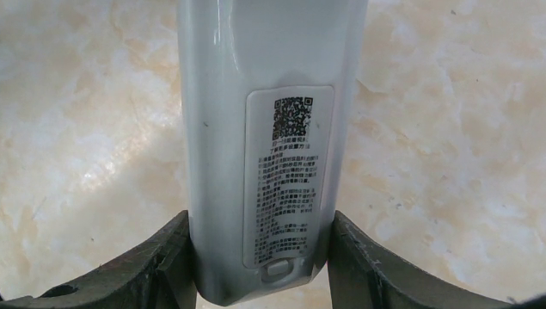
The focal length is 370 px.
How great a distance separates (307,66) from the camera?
0.093 m

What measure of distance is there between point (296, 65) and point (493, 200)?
0.233m

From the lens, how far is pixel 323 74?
95 millimetres

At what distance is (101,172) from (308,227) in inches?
8.55

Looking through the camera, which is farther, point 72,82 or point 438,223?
point 72,82

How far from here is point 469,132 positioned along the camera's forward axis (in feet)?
0.886

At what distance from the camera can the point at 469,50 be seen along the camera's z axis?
0.923 ft

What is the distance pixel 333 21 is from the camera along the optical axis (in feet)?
0.292

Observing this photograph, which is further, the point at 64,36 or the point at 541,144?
the point at 64,36

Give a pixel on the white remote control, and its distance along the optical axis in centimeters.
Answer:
(269, 88), 9.1 centimeters

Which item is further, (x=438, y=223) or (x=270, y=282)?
(x=438, y=223)

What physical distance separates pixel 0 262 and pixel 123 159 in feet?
0.388

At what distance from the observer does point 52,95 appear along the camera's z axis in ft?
0.959

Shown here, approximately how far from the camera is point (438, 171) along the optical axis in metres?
0.266

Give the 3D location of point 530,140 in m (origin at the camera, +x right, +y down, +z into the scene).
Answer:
(0.186, -0.010, 0.267)

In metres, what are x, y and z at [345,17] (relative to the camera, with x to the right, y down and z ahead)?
(0.017, -0.032, 0.089)

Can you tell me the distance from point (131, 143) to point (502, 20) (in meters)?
0.298

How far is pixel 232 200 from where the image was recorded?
0.101 m
